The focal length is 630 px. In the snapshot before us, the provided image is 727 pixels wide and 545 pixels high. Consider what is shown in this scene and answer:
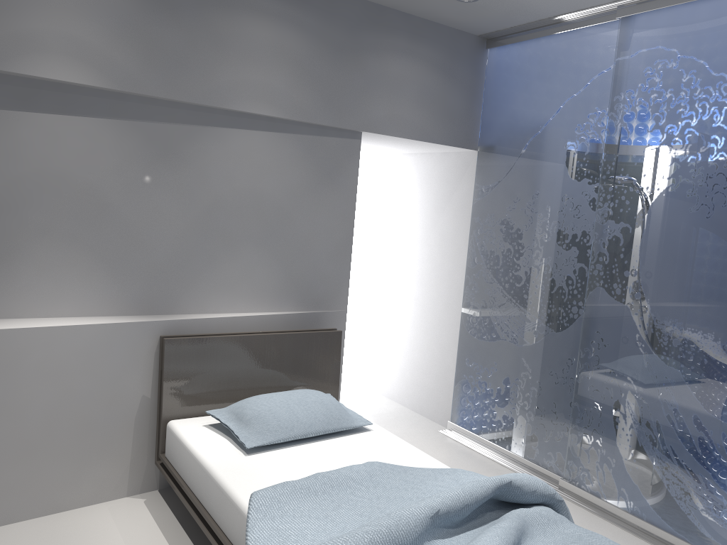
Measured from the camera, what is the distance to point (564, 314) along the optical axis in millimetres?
3704

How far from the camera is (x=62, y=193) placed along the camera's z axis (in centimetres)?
297

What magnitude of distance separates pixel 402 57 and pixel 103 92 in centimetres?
179

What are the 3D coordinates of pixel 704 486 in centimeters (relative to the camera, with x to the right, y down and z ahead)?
(162, 101, 298)

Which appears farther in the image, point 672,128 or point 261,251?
point 261,251

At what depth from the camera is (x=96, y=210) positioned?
3056mm

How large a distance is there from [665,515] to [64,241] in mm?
3235

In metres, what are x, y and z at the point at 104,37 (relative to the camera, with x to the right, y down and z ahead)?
(-1.20, -1.08, 2.90)

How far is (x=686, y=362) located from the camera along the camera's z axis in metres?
3.06

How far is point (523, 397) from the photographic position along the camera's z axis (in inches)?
156

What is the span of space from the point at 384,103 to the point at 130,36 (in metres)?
1.51

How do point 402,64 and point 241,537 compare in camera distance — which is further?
point 402,64

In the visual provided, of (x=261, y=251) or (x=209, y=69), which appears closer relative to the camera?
(x=209, y=69)

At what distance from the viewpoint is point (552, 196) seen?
3.78 m

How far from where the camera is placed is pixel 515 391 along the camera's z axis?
13.2 feet

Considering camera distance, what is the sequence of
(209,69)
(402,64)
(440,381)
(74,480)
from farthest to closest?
1. (440,381)
2. (402,64)
3. (209,69)
4. (74,480)

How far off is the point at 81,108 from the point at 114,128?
6.6 inches

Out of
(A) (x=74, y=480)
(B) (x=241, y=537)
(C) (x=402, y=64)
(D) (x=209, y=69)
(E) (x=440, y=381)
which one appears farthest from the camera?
(E) (x=440, y=381)

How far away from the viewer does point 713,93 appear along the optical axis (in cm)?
297

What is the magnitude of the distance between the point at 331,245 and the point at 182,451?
1488 millimetres

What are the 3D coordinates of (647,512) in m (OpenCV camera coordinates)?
(1.46, 1.23, 3.22)

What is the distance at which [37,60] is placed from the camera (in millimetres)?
2761

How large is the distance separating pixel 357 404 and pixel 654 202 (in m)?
2.71
